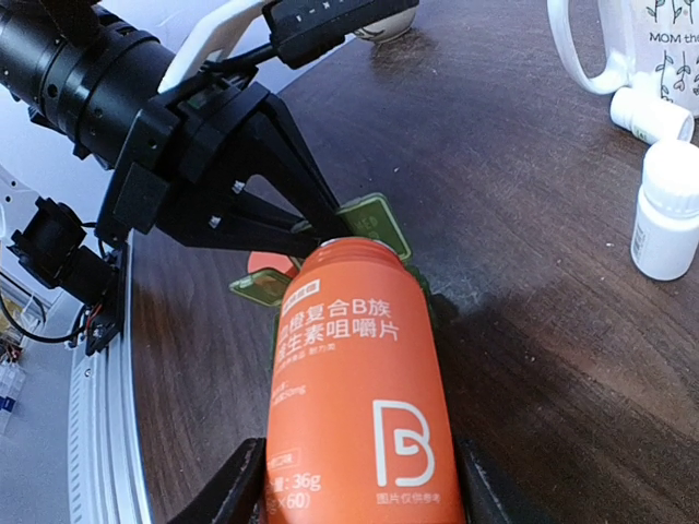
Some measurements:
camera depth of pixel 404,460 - 7.0 centimetres
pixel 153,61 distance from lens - 11.8 centimetres
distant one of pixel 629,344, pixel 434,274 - pixel 434,274
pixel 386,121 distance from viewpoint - 32.1 centimetres
